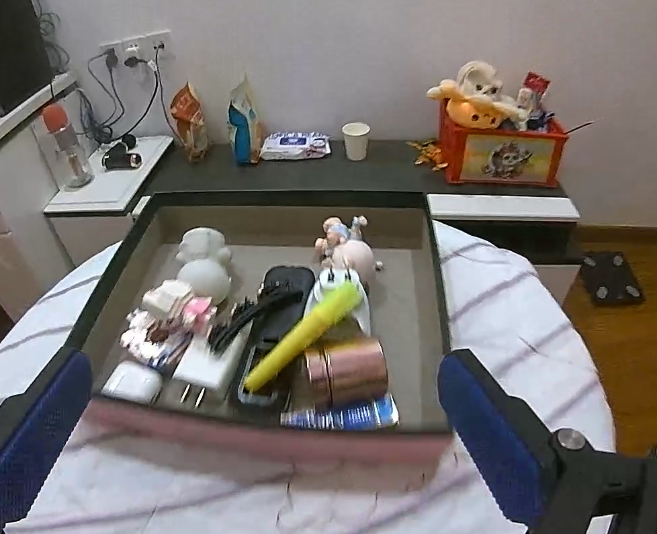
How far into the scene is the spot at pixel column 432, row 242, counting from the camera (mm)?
The camera is separated from the spot at pixel column 432, row 242 by 349mm.
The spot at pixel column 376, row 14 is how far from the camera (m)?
The distance from the camera to the spot at pixel column 376, row 14 is 0.967m.
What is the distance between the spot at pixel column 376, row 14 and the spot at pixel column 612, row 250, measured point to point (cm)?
A straight line from the spot at pixel column 376, row 14 to the spot at pixel column 612, row 250 would be 125.7cm long.
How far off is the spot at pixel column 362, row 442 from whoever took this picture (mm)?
The depth of the spot at pixel column 362, row 442 is 236mm.
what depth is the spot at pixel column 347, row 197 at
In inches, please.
The spot at pixel column 347, row 197 has a depth from the camera of 15.5in.
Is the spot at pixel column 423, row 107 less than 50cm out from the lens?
no
